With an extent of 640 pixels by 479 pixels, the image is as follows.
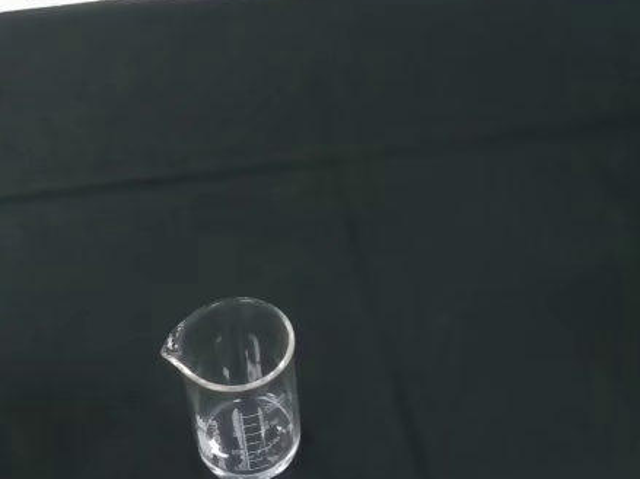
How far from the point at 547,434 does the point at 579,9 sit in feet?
1.790

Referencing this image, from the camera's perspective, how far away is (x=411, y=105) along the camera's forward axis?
0.828 meters

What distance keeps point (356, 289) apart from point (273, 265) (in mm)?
68

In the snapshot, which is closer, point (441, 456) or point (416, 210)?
point (441, 456)

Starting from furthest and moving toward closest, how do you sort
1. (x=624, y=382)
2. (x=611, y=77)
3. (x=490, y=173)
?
1. (x=611, y=77)
2. (x=490, y=173)
3. (x=624, y=382)

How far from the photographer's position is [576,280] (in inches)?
25.86

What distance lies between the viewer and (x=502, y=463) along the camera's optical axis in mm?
547

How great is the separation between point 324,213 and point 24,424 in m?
0.280

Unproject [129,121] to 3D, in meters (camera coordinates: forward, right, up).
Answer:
(0.825, -0.178, 0.111)

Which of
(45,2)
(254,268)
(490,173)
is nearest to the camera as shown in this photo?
(254,268)

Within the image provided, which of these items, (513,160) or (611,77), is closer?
(513,160)

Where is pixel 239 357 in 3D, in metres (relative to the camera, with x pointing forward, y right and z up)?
(0.538, -0.048, -0.071)

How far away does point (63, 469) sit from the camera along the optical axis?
554mm

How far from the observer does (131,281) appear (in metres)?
0.670

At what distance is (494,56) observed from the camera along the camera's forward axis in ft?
2.908

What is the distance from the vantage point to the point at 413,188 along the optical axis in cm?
74.0

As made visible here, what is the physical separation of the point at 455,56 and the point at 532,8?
127 mm

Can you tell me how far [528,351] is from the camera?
609 millimetres

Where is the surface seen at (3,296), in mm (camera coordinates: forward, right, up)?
(664, -237, -43)

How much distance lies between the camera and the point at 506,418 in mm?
570

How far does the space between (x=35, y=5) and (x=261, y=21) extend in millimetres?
1932

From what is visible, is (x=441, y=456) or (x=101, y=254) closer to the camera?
(x=441, y=456)

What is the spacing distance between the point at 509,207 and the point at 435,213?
5.9 centimetres
